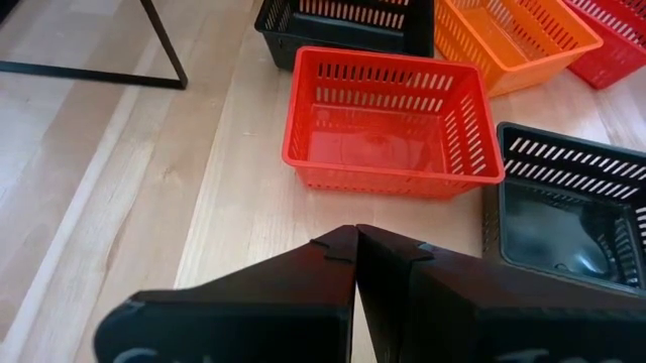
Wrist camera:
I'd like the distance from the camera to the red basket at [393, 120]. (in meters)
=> approx. 0.316 meters
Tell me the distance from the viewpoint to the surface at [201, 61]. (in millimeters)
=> approx. 335 millimeters
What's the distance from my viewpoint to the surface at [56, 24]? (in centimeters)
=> approx. 34.7 centimeters
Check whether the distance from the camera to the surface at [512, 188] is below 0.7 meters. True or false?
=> true
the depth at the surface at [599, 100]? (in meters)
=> approx. 0.355 meters
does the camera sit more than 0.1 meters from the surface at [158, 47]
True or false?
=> true
